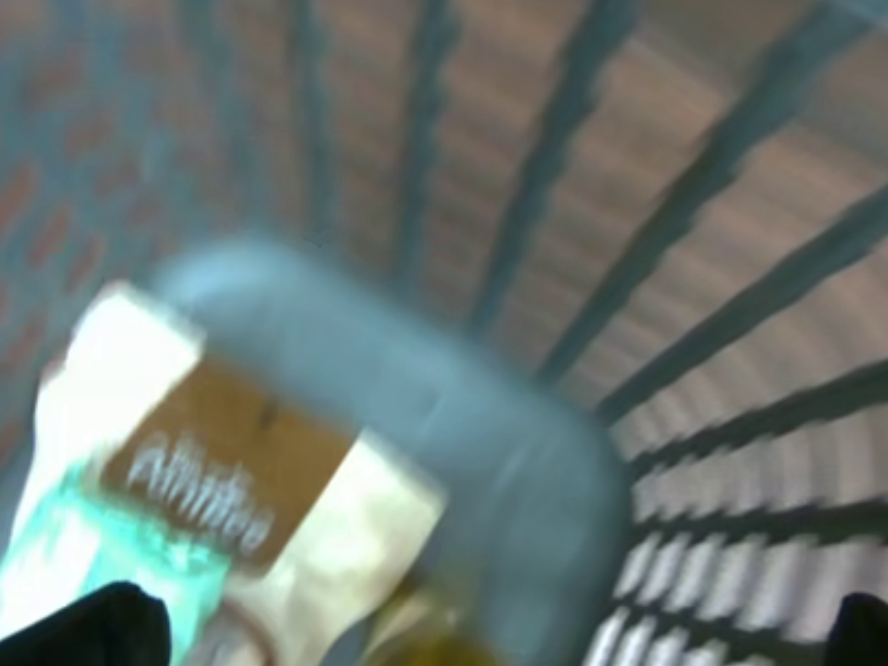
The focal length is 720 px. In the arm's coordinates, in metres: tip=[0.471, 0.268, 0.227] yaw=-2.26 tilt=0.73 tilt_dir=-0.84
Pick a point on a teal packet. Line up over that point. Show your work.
Teal packet: pixel (84, 545)
Where the gripper would land: (422, 581)
Gap right in the image ~ -0.107 m
Gap up in the image ~ 0.012 m
Image right, in the arm's axes = (cos(yaw), sin(yaw)) = (cos(-2.26), sin(-2.26)) = (-0.636, -0.772)
Image up, in the arm's axes = (-sin(yaw), cos(yaw)) = (0.772, -0.636)
Move = gap right * image right + gap up * image up = -0.107 * (-0.636, -0.772) + 0.012 * (0.772, -0.636) = (0.077, 0.075) m
Goal = tip + move = (0.471, 0.268) + (0.077, 0.075) = (0.548, 0.343) m
Distance to move = sqrt(0.077**2 + 0.075**2) = 0.107 m
Lined up already (within 0.02 m)? 0.107 >= 0.02, so no
